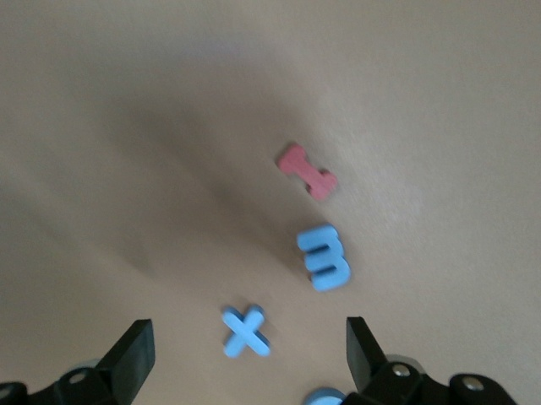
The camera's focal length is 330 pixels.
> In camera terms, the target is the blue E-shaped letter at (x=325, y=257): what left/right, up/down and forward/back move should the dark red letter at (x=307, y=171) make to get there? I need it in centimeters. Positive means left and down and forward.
[-1.2, +5.0, +1.1]
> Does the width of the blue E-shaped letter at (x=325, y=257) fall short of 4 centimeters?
Yes.
